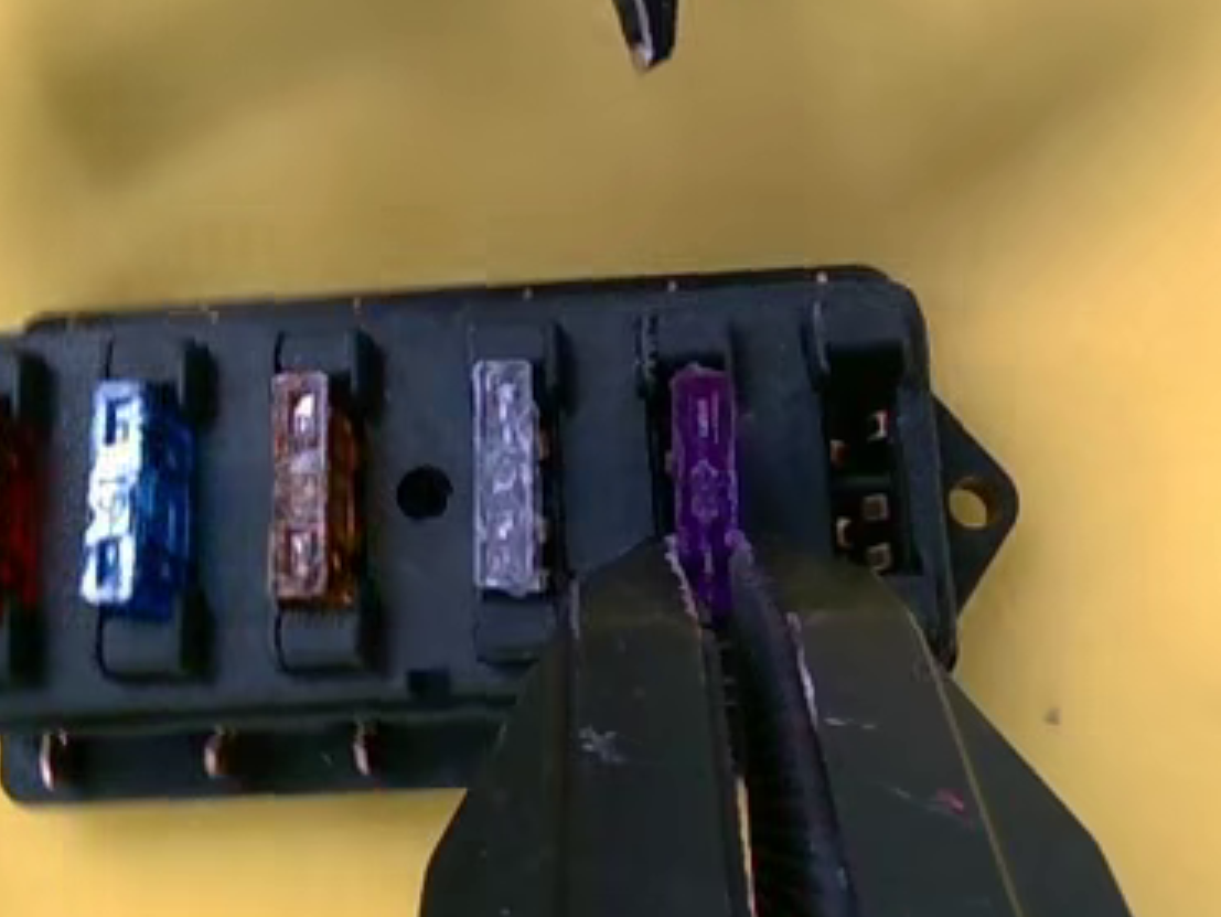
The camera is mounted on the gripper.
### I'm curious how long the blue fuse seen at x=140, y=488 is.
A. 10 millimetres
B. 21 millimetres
B. 21 millimetres

